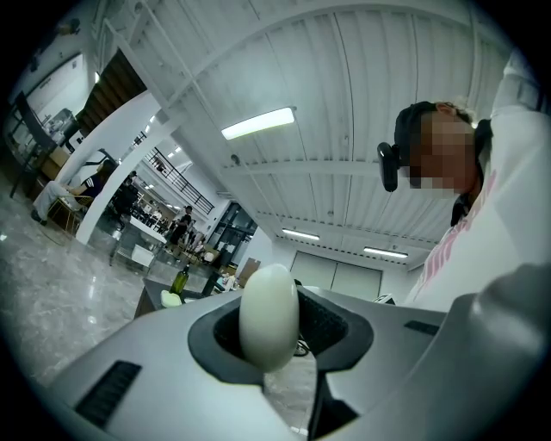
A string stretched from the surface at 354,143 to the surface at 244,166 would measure 214.4 centimetres.
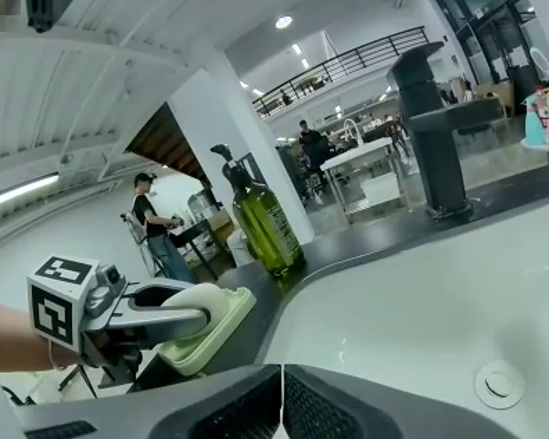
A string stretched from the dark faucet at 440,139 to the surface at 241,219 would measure 25.5 centimetres.
